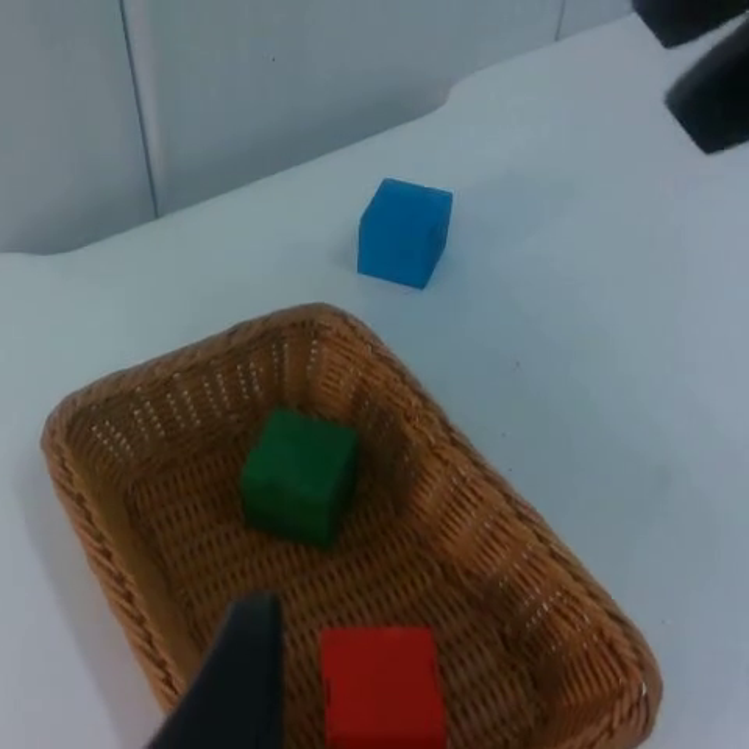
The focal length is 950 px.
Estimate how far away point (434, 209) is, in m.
0.636
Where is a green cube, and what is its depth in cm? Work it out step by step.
Position in the image: (300, 475)
Opposite edges: (281, 536), (316, 416)
Apparent size = √((316 - 281)² + (536 - 416)²) = 125 px
Physical size ≈ 6.7 cm
Distance from the camera = focal length · physical size / apparent size = 950 · 6.7 / 125 = 50.9 cm
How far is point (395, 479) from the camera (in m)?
0.528
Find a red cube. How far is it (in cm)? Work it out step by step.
Position in the image: (383, 688)
Opposite edges: (323, 687), (440, 687)
Apparent size = 440 - 323 = 117 px
Physical size ≈ 4.9 cm
Distance from the camera = focal length · physical size / apparent size = 950 · 4.9 / 117 = 39.8 cm
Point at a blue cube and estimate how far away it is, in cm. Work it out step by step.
Position in the image: (401, 234)
Opposite edges: (391, 282), (413, 183)
Apparent size = √((413 - 391)² + (282 - 183)²) = 101 px
Physical size ≈ 6.8 cm
Distance from the camera = focal length · physical size / apparent size = 950 · 6.8 / 101 = 64.0 cm
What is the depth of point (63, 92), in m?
0.643
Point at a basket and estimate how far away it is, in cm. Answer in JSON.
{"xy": [110, 514], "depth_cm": 49.9}
